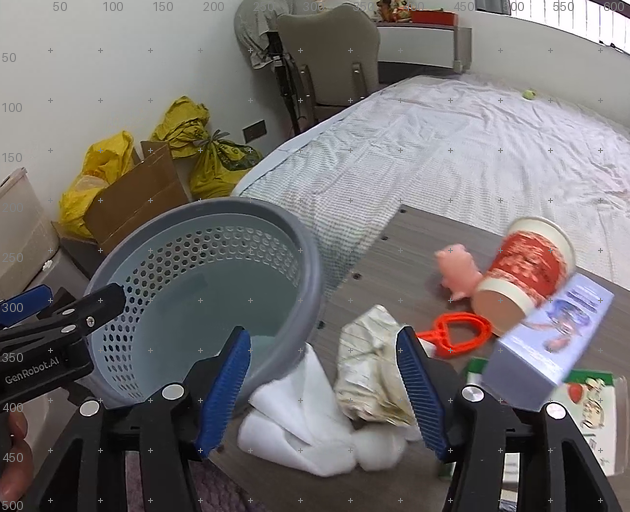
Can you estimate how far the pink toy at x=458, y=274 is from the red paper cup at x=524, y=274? 0.054 m
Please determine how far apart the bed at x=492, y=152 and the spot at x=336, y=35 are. 0.799 m
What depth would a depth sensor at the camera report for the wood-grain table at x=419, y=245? 0.283 m
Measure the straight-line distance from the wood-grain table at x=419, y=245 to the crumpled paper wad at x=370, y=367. 0.154 m
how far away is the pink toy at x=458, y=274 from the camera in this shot 0.211 m
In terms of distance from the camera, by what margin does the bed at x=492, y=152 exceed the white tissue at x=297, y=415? 0.413 m
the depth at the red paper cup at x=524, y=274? 0.170 m
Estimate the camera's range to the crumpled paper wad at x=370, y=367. 0.170 m
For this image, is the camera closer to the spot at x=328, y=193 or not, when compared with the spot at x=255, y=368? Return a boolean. false
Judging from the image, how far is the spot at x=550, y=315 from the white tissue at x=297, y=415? 0.175 m
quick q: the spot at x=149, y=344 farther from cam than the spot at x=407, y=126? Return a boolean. false
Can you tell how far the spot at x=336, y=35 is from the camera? 0.949 m
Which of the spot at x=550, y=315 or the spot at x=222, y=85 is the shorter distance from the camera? the spot at x=550, y=315
